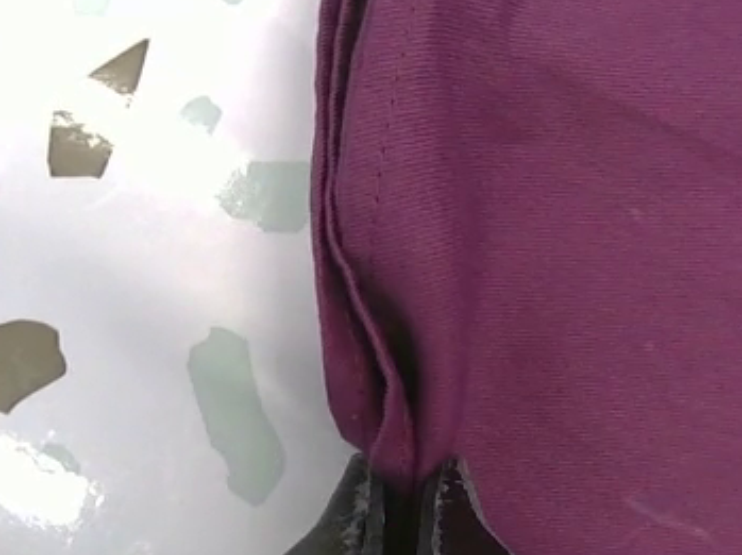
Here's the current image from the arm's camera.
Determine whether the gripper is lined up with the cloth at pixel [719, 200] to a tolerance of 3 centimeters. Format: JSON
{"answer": false}
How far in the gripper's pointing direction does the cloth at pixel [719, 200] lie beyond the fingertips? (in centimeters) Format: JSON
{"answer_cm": 4.2}
